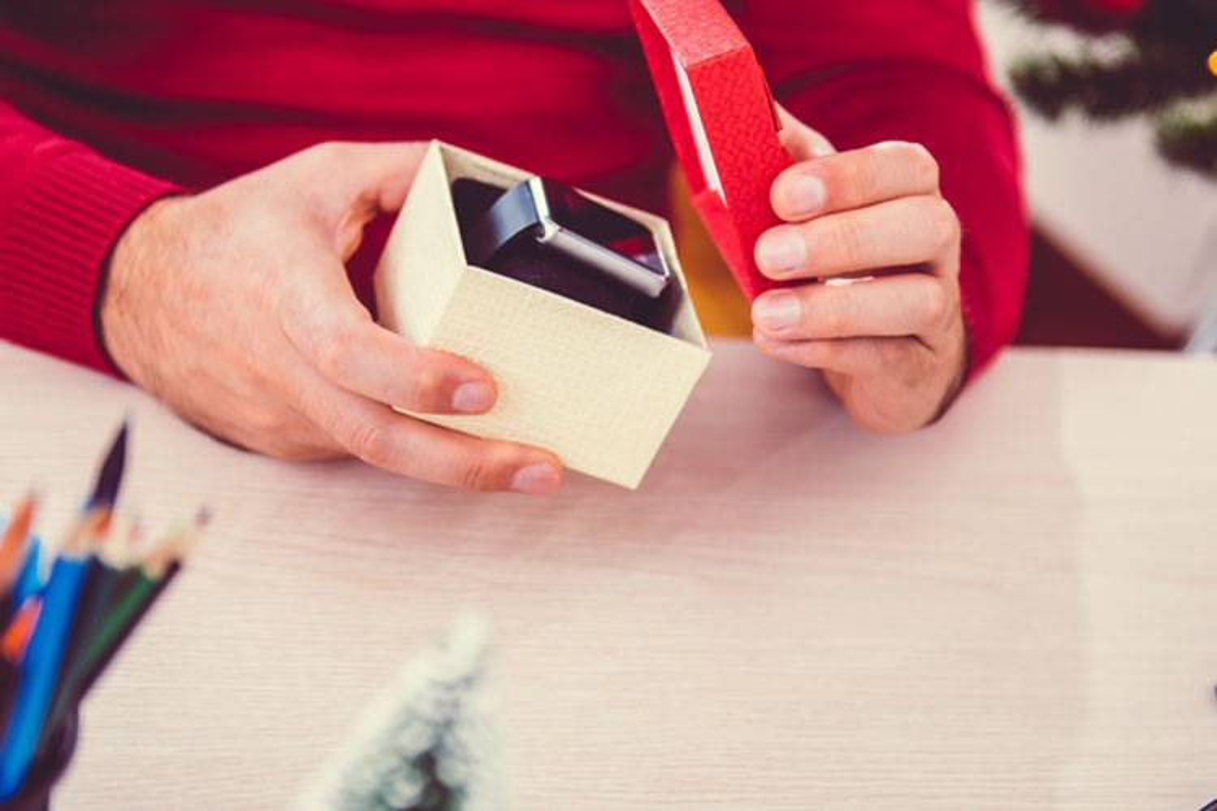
estimated depth of the beige gift box @ [537, 336]: 33.8 cm.
the beige gift box @ [537, 336] est. width: 8.4 cm.
true length of the dark object inside box @ [562, 265]: 7.2 cm.
measured distance the dark object inside box @ [562, 265] to the watch in box @ [565, 247]: 0.6 cm.
